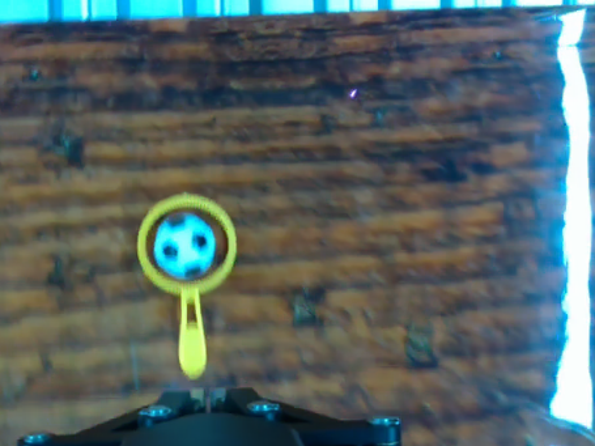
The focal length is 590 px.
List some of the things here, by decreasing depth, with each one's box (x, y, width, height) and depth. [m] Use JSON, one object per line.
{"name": "yellow plastic magnifying glass", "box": [137, 194, 100, 185], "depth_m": 0.368}
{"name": "small soccer ball", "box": [153, 213, 63, 67], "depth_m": 0.331}

